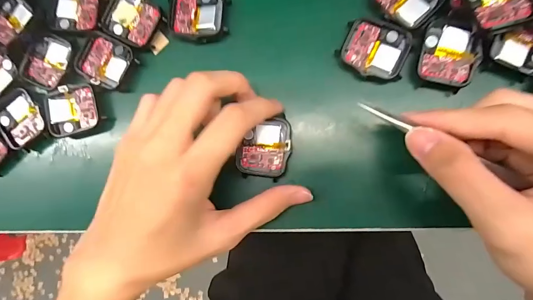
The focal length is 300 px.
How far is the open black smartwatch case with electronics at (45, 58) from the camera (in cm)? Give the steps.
Endpoints: (57, 35), (35, 85)
True span ≈ 4.3 cm
Apparent span = √((57 - 35)² + (85 - 35)²) = 55 px
Distance = focal length · true span / apparent span = 300 · 4.3 / 55 = 23.5 cm
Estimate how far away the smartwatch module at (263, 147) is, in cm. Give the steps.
Endpoints: (273, 117), (273, 181)
True span ≈ 4.7 cm
Apparent span = 181 - 117 = 64 px
Distance = focal length · true span / apparent span = 300 · 4.7 / 64 = 22.0 cm
